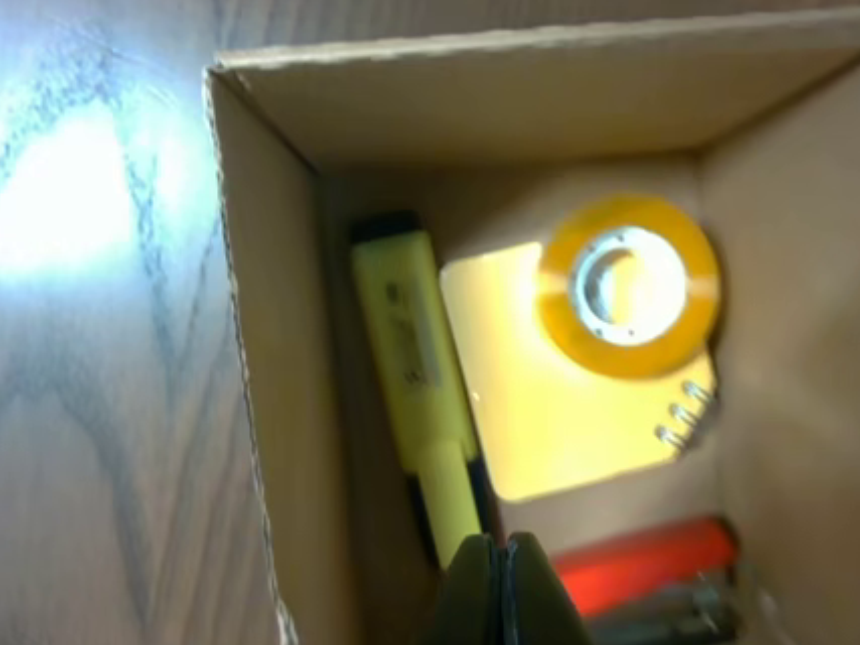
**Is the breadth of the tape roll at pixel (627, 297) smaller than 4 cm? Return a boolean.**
false

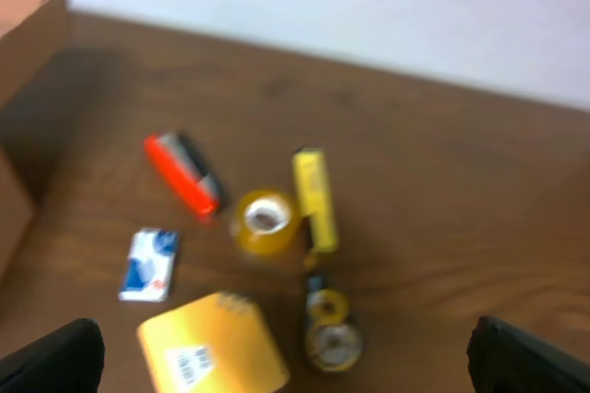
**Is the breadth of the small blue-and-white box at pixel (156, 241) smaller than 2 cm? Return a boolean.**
false

